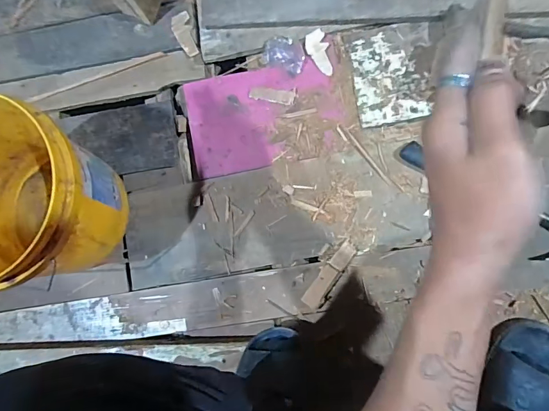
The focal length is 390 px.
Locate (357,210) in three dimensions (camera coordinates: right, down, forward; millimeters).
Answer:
(142, 10, 696)

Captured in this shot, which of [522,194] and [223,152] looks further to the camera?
[223,152]

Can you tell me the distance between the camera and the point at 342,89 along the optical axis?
0.718 meters

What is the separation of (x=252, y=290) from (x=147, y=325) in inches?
8.11

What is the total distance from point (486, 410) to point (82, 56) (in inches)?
34.53

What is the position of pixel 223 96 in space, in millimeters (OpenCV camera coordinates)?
(-96, -200, 735)

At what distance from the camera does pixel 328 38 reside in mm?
724

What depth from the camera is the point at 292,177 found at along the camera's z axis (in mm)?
709

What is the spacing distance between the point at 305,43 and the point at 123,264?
52.3 cm

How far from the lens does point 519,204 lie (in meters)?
0.218

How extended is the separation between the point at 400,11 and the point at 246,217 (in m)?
0.448

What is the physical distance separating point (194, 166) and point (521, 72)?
55.3 centimetres

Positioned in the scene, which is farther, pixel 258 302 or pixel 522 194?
pixel 258 302

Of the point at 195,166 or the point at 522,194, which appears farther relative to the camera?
the point at 195,166

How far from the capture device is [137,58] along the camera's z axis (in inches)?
28.97

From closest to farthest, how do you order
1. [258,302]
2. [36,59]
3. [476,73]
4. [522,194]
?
[522,194] < [476,73] < [258,302] < [36,59]

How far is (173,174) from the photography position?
75.1cm

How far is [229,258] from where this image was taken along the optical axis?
0.706 metres

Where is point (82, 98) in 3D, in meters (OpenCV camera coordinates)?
(-0.371, -0.204, 0.751)

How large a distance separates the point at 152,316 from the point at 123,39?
522 mm

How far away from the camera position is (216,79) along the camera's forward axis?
73.4 cm

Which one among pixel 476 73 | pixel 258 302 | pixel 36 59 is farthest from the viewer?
pixel 36 59

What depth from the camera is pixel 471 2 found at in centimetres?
66.3
